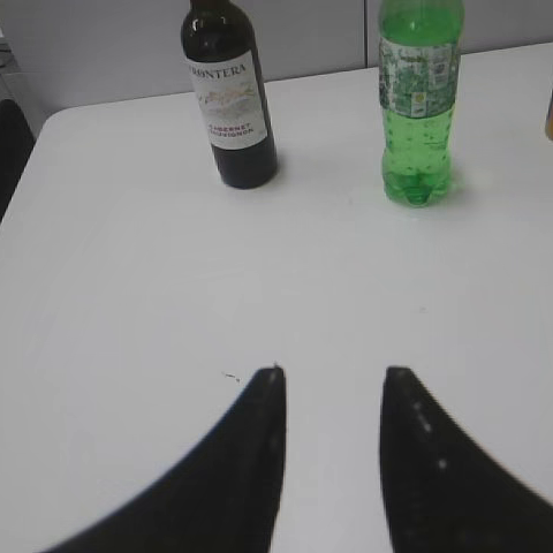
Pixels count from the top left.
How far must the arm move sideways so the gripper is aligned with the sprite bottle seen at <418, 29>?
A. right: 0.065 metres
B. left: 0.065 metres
A. right: 0.065 metres
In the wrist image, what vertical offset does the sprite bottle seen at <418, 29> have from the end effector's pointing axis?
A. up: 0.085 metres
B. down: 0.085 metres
A. up: 0.085 metres
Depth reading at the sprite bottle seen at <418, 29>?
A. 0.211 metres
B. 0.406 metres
B. 0.406 metres
